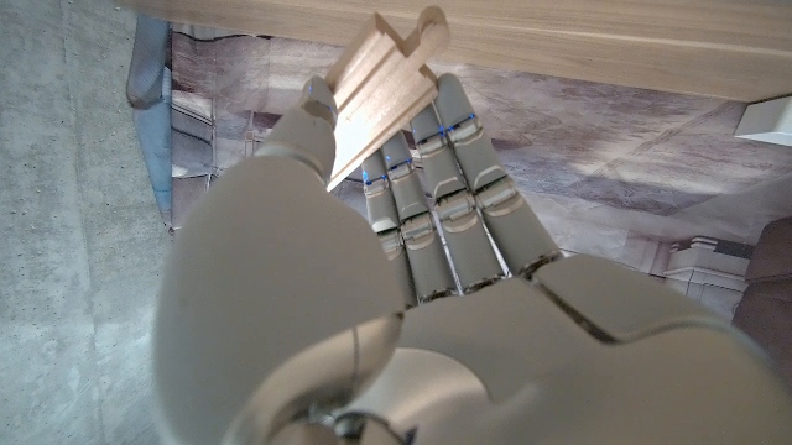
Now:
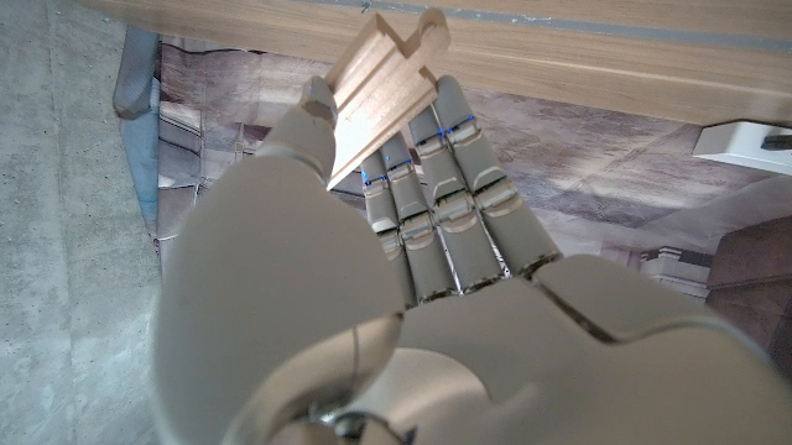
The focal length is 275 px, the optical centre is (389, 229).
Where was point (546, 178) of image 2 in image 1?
[567, 163]
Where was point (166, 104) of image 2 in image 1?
[177, 93]
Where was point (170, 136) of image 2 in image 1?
[182, 125]
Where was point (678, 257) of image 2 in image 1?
[714, 248]
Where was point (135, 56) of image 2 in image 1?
[146, 44]
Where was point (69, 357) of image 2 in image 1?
[93, 341]
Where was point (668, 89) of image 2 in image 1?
[712, 60]
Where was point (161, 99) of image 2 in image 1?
[173, 88]
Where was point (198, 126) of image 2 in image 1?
[209, 115]
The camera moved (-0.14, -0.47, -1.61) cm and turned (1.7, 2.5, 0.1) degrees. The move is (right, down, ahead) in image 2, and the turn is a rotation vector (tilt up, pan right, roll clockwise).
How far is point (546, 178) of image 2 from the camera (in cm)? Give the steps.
In image 1: (567, 163)
Lens distortion: small
With the camera's turn undone = (567, 163) rotated by (-1.7, -2.5, -0.1) degrees = (549, 173)
Disparity in y = 173 - 178 = -5 px, too small to triangulate
Depth ≈ 51.9 cm
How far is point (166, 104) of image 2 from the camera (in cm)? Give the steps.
In image 1: (177, 93)
Lens distortion: small, but non-square pixels can throw off triangulation
Depth ≈ 79.5 cm
